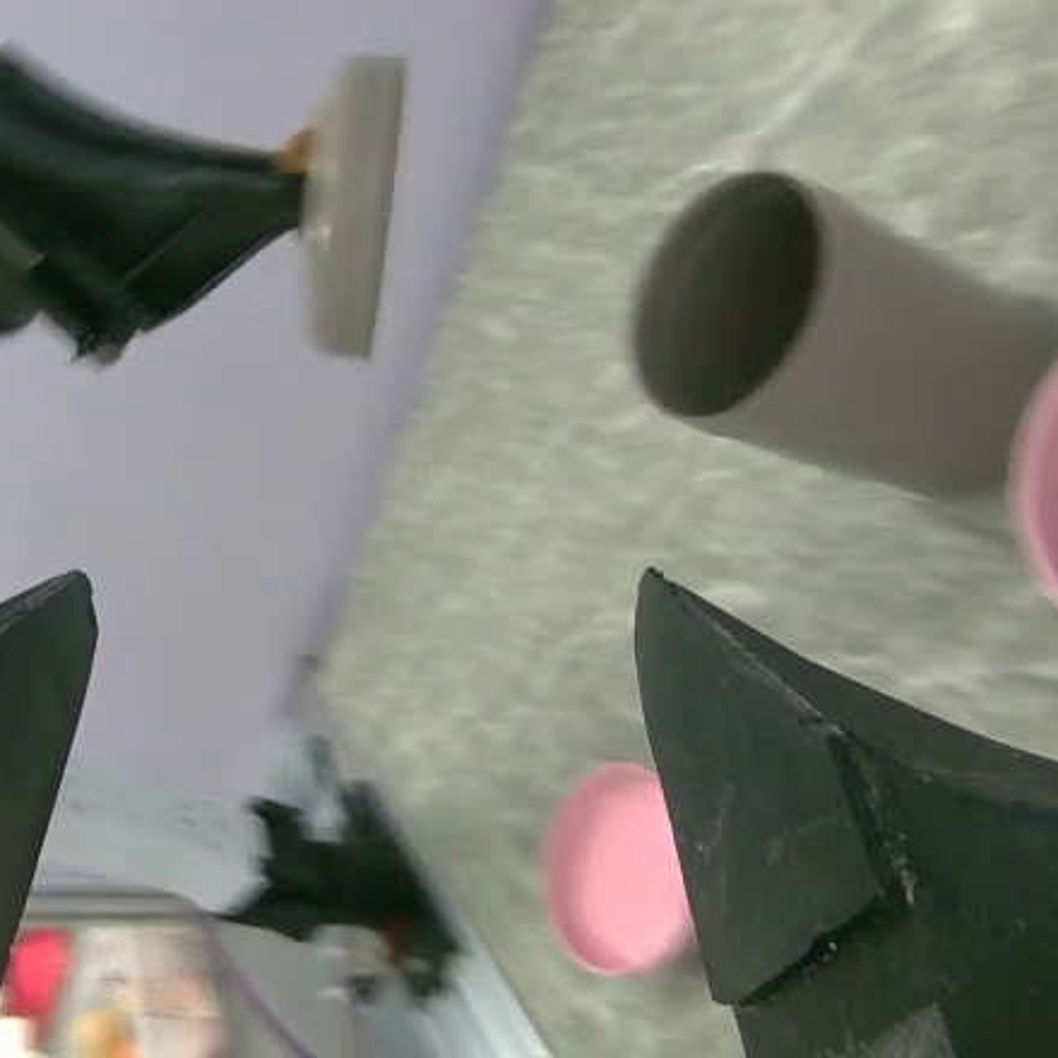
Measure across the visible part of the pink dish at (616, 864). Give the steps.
True size ≈ 10.8 cm
Edge pixels: (590, 775), (633, 972)
Size in the image = sqrt((633 - 590)^2 + (972 - 775)^2) = 202 px
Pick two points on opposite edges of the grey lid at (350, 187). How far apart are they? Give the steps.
True size ≈ 9.5 cm
Edge pixels: (330, 352), (366, 56)
Size in the image = sqrt((366 - 330)^2 + (352 - 56)^2) = 298 px
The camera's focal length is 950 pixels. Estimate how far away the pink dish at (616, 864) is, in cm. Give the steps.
Distance = focal length * true size / size in the image = 950 * 10.8 / 202 = 50.8 cm
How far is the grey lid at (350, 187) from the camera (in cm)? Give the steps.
Distance = focal length * true size / size in the image = 950 * 9.5 / 298 = 30.3 cm
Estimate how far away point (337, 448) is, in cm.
95.0
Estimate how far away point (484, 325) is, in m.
0.83
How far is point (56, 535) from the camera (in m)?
0.88
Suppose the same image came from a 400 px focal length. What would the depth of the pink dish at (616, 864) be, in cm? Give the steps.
Distance = focal length * true size / size in the image = 400 * 10.8 / 202 = 21.4 cm
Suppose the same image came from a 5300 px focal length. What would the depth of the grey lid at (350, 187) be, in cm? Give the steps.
Distance = focal length * true size / size in the image = 5300 * 9.5 / 298 = 169.0 cm
